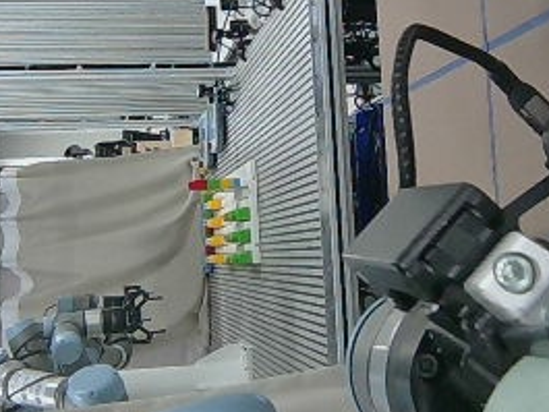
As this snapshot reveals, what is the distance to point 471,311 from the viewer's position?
10.34 inches

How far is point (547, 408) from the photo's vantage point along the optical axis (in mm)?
194

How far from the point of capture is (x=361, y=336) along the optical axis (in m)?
0.406

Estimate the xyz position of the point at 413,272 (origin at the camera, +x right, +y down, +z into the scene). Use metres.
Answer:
(0.039, 0.019, 0.272)

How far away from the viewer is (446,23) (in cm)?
113.0

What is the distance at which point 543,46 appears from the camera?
34.63 inches

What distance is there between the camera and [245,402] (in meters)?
0.560

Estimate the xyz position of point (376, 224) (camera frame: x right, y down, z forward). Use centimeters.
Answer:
(3.3, 0.6, 31.5)

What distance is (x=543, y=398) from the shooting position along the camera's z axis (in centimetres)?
20.2

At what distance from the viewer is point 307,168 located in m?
2.204

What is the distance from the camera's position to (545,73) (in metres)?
0.879
